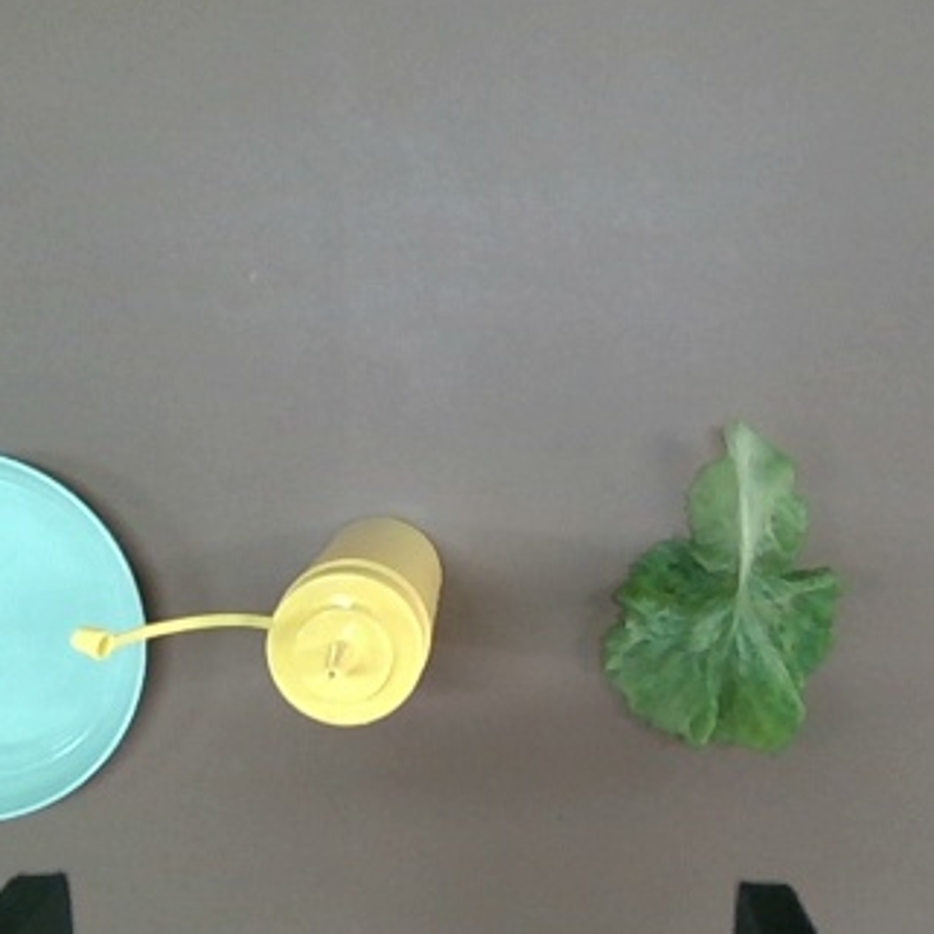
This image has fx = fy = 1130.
[request] If I put my fingers on the right side of the yellow squeeze bottle seen at (353, 627), from the camera's view, are they between the yellow squeeze bottle seen at (353, 627) and the green lettuce leaf?
A. yes
B. no
[reply] A
[request] If a marble started at the green lettuce leaf and rolled straight toward the left edge of the photo, would it cross the photo's centre line?
A. yes
B. no
[reply] A
